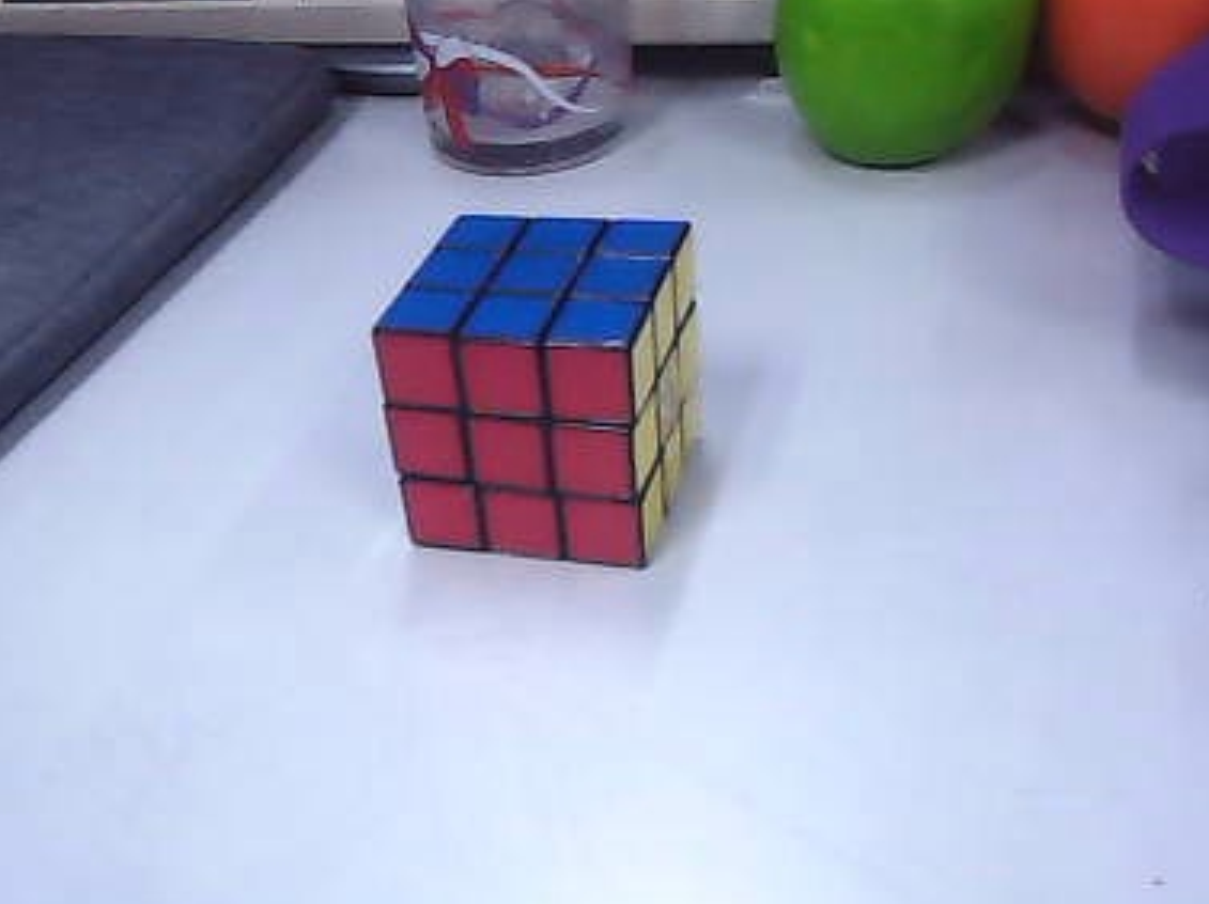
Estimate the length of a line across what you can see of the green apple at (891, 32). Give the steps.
Physical span ≈ 7.6 cm
Opposite edges: (777, 32), (1031, 32)
Span in pixels = 1031 - 777 = 254 px
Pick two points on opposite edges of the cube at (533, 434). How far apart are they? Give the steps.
Physical span ≈ 7.8 cm
Opposite edges: (531, 556), (539, 220)
Span in pixels = sqrt((539 - 531)^2 + (556 - 220)^2) = 336 px
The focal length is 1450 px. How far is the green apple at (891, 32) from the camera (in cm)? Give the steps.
Distance = focal length * physical span / span in pixels = 1450 * 7.6 / 254 = 43.4 cm
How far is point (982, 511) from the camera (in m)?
0.33
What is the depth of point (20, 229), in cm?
46.2
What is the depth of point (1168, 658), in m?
0.29
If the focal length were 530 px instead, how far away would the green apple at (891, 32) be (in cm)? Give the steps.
Distance = focal length * physical span / span in pixels = 530 * 7.6 / 254 = 15.9 cm
